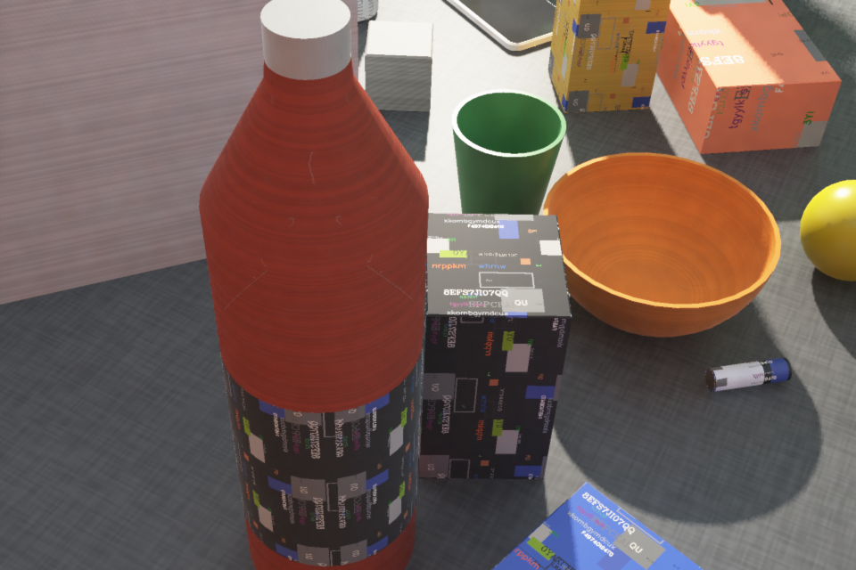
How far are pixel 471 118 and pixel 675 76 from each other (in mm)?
218

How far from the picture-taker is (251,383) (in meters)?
0.445

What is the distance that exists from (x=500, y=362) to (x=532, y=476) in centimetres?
9.8

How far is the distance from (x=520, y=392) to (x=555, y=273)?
0.065 m

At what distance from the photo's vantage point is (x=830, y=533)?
0.594 meters

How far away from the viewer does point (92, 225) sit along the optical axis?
0.683 m

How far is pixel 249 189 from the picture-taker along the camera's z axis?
1.274ft

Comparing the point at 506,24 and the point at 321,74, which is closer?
the point at 321,74

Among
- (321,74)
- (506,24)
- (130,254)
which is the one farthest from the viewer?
(506,24)

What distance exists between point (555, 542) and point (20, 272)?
38.3 cm

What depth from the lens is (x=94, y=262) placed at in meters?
0.703

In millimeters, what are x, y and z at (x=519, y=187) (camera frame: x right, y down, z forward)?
(60, -64, 715)

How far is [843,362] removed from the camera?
685 millimetres

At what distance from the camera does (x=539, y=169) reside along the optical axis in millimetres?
709

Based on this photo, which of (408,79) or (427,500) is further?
(408,79)

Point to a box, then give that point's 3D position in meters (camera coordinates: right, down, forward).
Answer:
(491, 345), at (0.031, 0.029, 0.535)

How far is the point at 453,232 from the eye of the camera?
56.4 centimetres

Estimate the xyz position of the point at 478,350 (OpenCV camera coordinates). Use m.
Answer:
(0.025, 0.032, 0.538)
